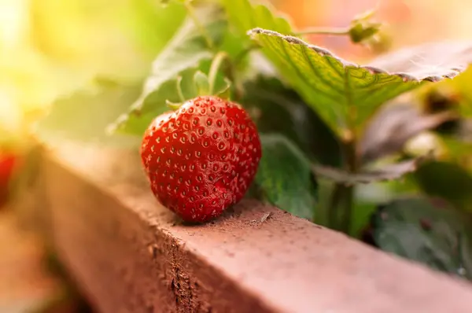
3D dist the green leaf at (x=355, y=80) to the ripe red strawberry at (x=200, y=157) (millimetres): 49
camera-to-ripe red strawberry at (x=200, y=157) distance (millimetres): 191
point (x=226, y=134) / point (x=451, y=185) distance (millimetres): 122
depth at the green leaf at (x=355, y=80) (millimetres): 203
